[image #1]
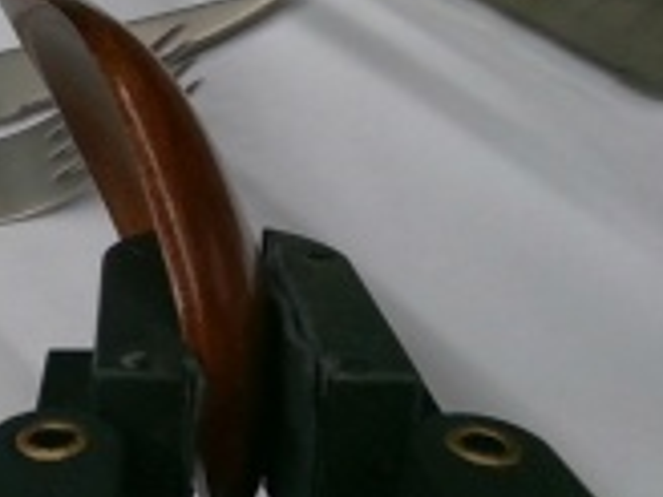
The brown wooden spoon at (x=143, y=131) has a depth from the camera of 8.7 cm.
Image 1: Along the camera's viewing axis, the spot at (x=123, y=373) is 7.0 cm out.
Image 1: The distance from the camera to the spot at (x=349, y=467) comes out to 7.4 cm.
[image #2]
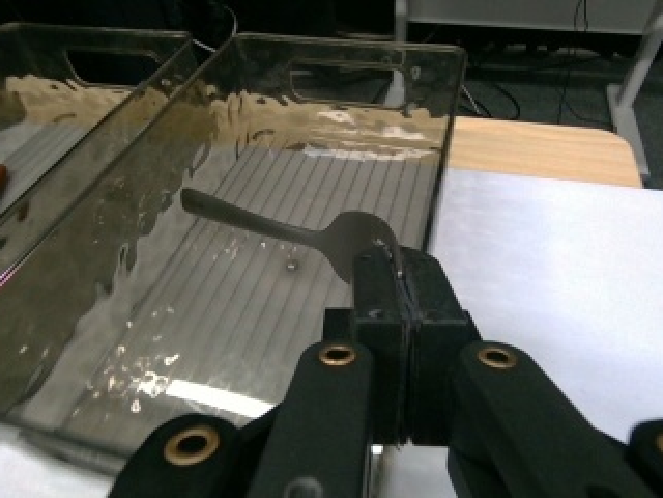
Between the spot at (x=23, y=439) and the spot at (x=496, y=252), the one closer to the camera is the spot at (x=23, y=439).
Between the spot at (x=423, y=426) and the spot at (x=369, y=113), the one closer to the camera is the spot at (x=423, y=426).
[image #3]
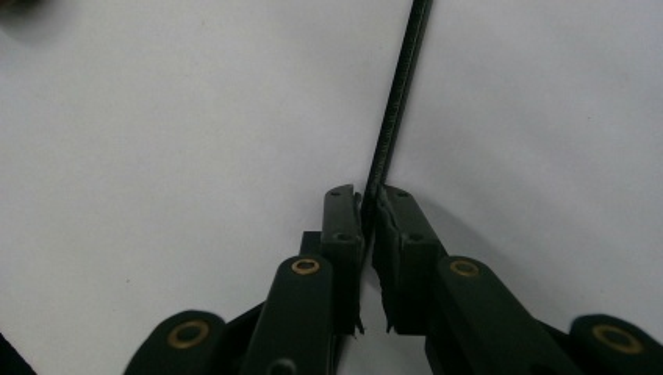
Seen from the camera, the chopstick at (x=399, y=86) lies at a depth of 11.1 cm.
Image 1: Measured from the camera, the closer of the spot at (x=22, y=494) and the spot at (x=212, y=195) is the spot at (x=22, y=494).
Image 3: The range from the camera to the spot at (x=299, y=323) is 5.0 cm.
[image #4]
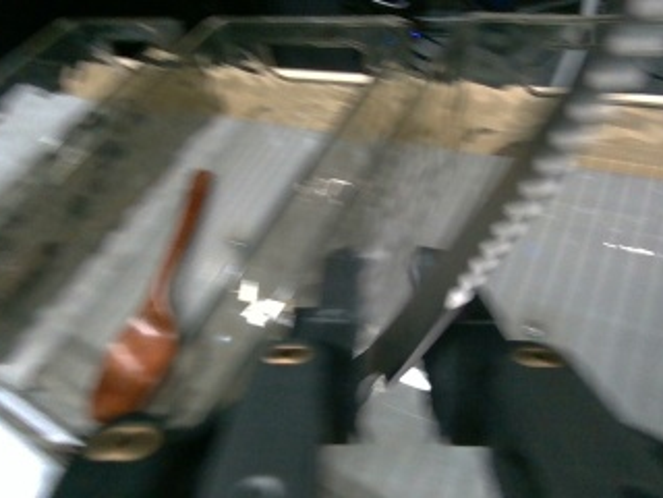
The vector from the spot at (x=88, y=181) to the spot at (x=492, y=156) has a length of 25.8 cm.
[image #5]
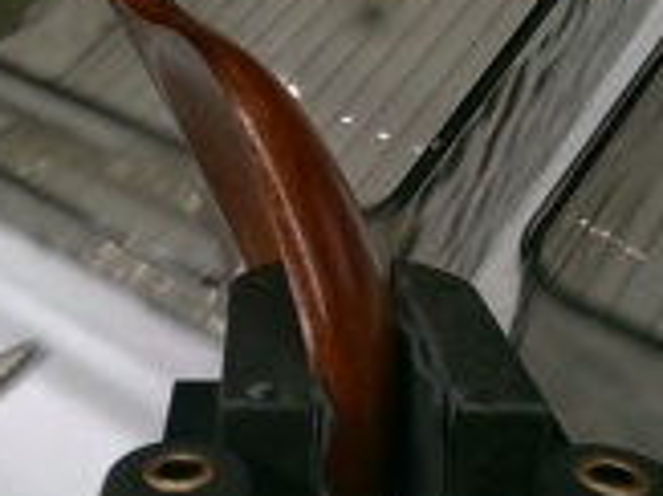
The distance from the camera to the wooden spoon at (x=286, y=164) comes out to 9.0 cm.
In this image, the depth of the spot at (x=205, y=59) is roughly 9.7 cm.
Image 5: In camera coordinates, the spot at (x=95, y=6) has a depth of 29.3 cm.
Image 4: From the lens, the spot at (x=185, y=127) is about 35.3 cm away.
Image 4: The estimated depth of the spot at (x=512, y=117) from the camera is 26.8 cm.
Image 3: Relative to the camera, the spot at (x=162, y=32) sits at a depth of 12.0 cm.
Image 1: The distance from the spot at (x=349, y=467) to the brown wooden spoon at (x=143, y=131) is 3.8 cm.
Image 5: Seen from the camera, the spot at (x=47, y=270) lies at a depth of 23.6 cm.
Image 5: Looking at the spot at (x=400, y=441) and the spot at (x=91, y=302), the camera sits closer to the spot at (x=400, y=441).
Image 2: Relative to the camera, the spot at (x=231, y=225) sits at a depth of 28.7 cm.
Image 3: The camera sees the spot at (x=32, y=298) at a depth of 11.4 cm.
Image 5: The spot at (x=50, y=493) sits 19.8 cm from the camera.
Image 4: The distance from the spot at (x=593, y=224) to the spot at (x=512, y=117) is 8.3 cm.
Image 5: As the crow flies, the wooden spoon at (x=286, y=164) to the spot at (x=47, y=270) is 16.4 cm.
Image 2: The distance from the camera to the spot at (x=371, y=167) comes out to 31.5 cm.
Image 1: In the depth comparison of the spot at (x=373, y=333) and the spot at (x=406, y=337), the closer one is the spot at (x=373, y=333).
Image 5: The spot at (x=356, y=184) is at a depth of 25.1 cm.
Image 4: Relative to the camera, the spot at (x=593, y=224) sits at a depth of 22.6 cm.
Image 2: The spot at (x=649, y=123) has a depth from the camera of 144.2 cm.
